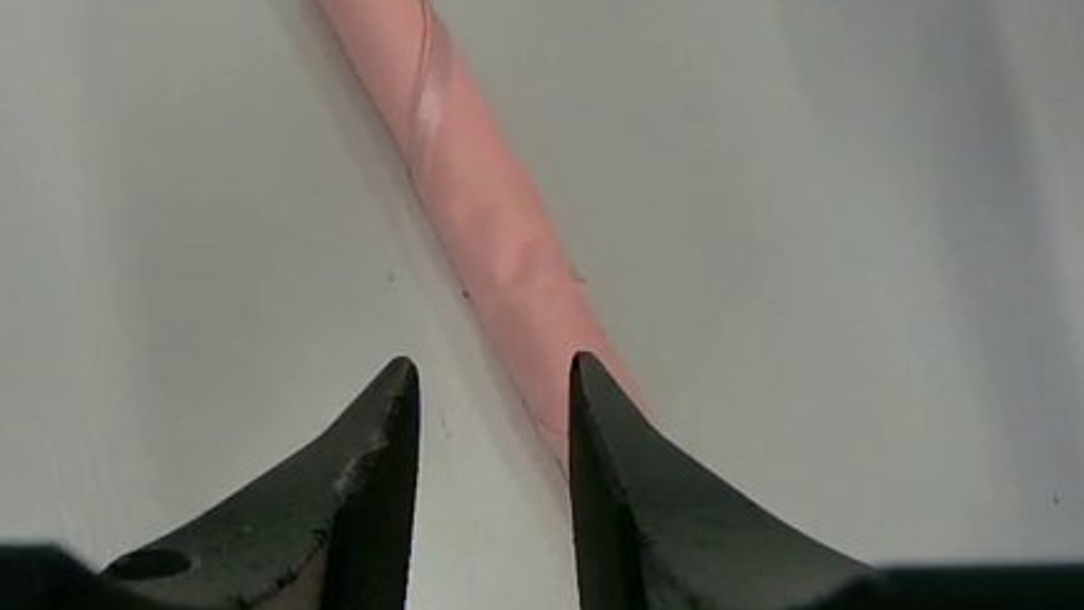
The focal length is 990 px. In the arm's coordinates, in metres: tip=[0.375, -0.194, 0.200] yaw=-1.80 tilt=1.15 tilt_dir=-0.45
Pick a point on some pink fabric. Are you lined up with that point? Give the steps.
Pink fabric: at (478, 194)
Going straight down, the gripper lands at: (238, 417)
Offset right in the picture ≈ 0.072 m
Offset up in the picture ≈ 0.075 m
Picture right, in the arm's axes = (cos(yaw), sin(yaw)) = (cos(-1.80), sin(-1.80)) = (-0.227, -0.974)
Picture up, in the arm's axes = (-sin(yaw), cos(yaw)) = (0.974, -0.227)
Move = offset right × picture right + offset up × picture up = 0.072 × (-0.227, -0.974) + 0.075 × (0.974, -0.227) = (0.057, -0.087) m
New position = tip + move = (0.375, -0.194) + (0.057, -0.087) = (0.432, -0.281) m
Distance to move = √(0.057² + (-0.087)²) = 0.104 m
Lined up (within 0.02 m)? 0.104 ≥ 0.02, so no
